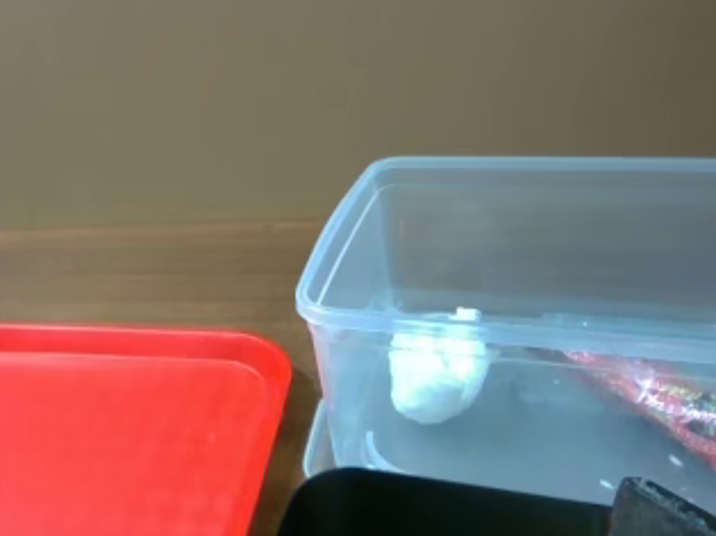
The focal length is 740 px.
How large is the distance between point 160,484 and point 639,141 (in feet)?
1.443

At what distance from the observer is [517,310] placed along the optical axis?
0.470 meters

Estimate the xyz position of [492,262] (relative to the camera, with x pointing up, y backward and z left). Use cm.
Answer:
(0.4, -45.7, -7.8)

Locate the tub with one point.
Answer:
(623,325)

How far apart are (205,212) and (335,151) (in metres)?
0.128

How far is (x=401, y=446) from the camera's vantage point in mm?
333

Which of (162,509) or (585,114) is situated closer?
(162,509)

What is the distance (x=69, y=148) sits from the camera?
61.4 centimetres

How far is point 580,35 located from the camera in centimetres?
55.6

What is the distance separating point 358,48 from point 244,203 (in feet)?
0.536

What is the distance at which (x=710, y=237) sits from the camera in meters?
0.427

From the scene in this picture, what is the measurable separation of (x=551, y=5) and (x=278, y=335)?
30.9cm

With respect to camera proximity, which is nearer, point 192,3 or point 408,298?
point 408,298

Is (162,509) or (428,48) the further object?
(428,48)

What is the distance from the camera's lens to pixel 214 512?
0.340m

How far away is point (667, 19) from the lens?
1.802ft

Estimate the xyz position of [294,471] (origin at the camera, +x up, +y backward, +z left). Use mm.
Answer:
(-99, -361, 32)

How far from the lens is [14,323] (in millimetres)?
464
